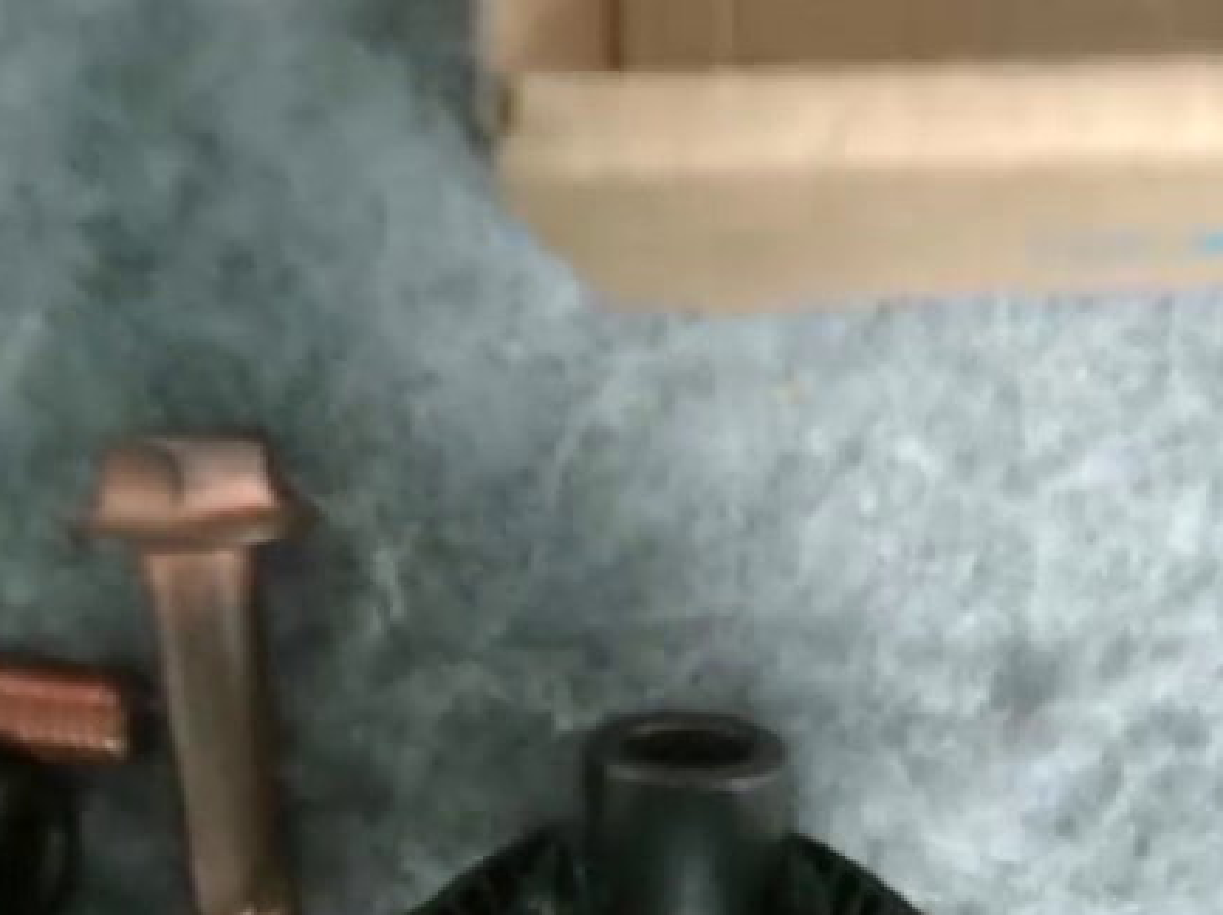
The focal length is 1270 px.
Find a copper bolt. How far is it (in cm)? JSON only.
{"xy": [196, 501], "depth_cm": 10.9}
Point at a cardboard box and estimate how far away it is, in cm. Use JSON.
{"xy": [738, 128], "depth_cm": 6.6}
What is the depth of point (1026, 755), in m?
0.12
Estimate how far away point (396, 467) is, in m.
0.12
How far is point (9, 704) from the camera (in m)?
0.12
